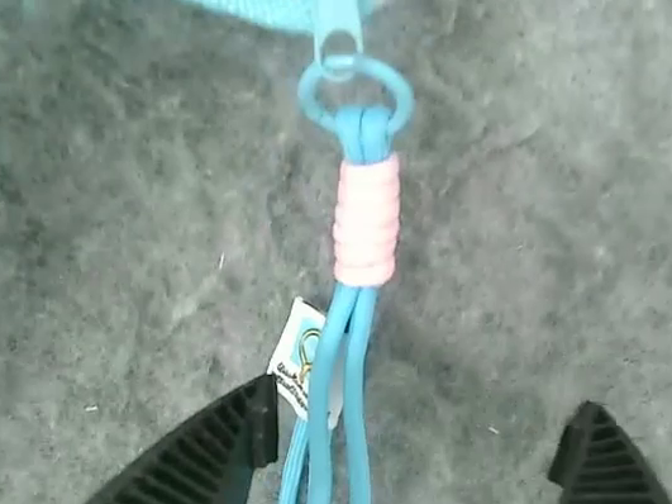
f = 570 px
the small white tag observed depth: 171mm
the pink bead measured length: 29mm
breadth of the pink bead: 15mm
